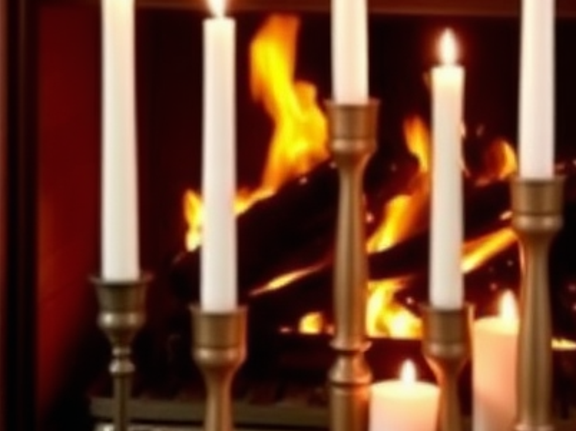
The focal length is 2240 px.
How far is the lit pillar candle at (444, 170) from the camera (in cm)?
154.1
